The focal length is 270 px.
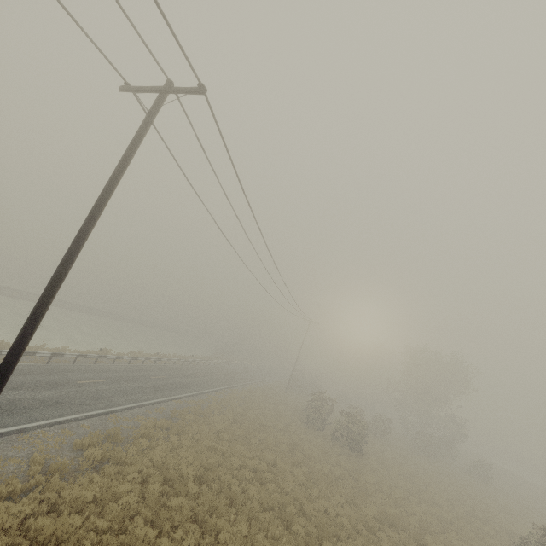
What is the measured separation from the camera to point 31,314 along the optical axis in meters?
5.88

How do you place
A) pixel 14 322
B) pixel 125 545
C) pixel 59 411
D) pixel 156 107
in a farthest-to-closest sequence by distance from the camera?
pixel 14 322
pixel 59 411
pixel 125 545
pixel 156 107

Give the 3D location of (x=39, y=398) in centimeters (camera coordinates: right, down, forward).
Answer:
(-1169, 630, 1367)

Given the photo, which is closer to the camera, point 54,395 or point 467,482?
point 54,395

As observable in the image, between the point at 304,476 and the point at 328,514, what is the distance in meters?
2.22

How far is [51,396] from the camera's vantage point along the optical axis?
565 inches

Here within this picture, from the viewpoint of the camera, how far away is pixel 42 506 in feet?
26.4

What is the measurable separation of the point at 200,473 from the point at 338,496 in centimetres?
753

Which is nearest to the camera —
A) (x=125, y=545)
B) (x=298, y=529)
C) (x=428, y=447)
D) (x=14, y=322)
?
(x=125, y=545)

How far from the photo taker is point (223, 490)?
12.1 metres

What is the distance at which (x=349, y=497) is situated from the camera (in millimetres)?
15367

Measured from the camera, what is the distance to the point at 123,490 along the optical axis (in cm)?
952

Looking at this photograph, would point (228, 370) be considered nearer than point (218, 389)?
No

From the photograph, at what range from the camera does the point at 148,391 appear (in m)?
20.6

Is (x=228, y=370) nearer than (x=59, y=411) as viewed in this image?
No

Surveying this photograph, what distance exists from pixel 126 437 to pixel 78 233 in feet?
39.2

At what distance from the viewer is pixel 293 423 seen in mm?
25375

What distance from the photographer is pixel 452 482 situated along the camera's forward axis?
82.7 ft
